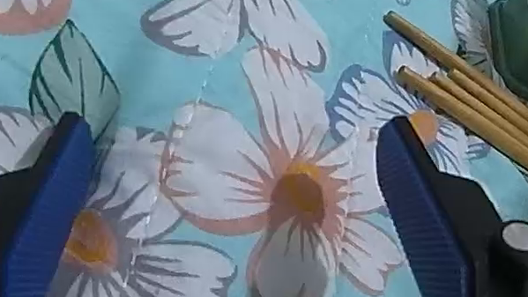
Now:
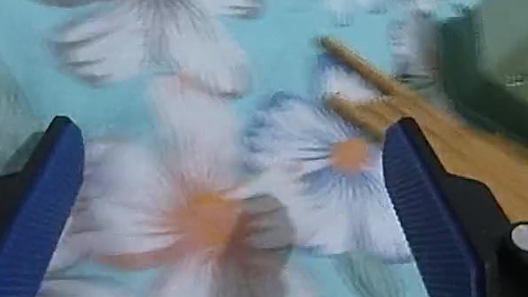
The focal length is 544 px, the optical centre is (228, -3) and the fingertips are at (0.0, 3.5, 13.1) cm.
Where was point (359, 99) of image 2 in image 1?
[423, 73]
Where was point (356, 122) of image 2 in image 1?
[424, 95]
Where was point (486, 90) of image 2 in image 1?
out of view
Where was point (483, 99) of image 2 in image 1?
out of view
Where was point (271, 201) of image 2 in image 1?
[355, 167]
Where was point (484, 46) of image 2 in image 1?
out of view
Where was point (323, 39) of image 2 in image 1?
[389, 16]
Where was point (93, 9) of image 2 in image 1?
out of view
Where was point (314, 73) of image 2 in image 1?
[383, 48]
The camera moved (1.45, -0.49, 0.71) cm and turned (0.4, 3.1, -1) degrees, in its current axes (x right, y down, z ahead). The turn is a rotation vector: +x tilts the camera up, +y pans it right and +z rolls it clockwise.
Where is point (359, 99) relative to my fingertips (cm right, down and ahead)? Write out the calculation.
Same point in image 1: (423, 73)
Lens distortion: too large to triangulate
Depth by eye ≈ 17.8 cm
Right of the camera ≈ 4.4 cm
Down from the camera ≈ 3.5 cm
From the fingertips = (right, down, depth) - fingertips = (4.4, 3.5, 17.8) - (0.0, 3.5, 13.1) = (4.4, 0.0, 4.7) cm
Between the fingers? no
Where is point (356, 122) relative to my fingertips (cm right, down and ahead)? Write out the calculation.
Same point in image 1: (424, 95)
Lens distortion: too large to triangulate
Depth by eye ≈ 17.0 cm
Right of the camera ≈ 4.2 cm
Down from the camera ≈ 4.1 cm
From the fingertips = (right, down, depth) - fingertips = (4.2, 4.1, 17.0) - (0.0, 3.5, 13.1) = (4.2, 0.6, 3.9) cm
Between the fingers? no
